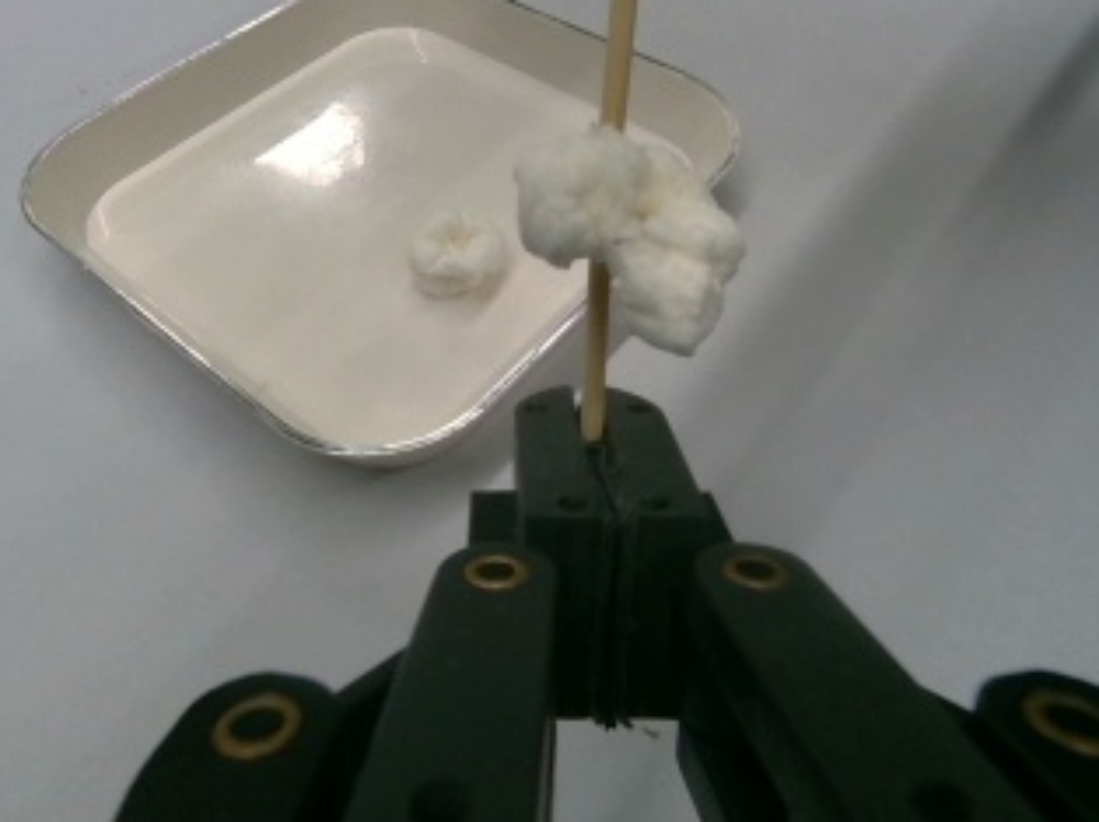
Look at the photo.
- If I pad the canvas so the shallow white tray at pixel 239,194 ends up centred, which side needs the extra padding, left or right?
- Left.
- Within the frame, could more equal-width items be lined up side by side to the left of the shallow white tray at pixel 239,194 than to its right?
- No.
